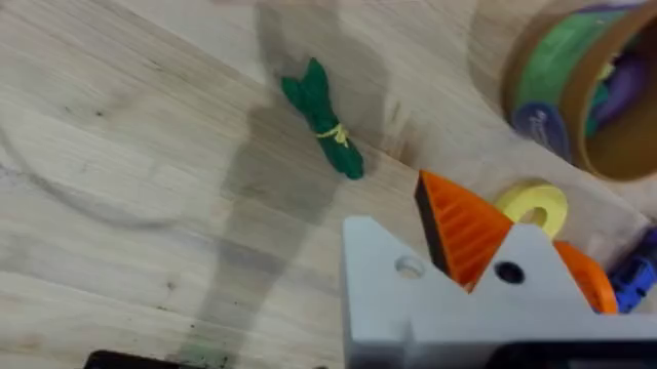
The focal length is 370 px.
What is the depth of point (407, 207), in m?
0.37
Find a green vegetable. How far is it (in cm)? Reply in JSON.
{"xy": [323, 117], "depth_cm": 30.3}
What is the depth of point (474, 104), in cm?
35.2
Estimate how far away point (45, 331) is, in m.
0.32
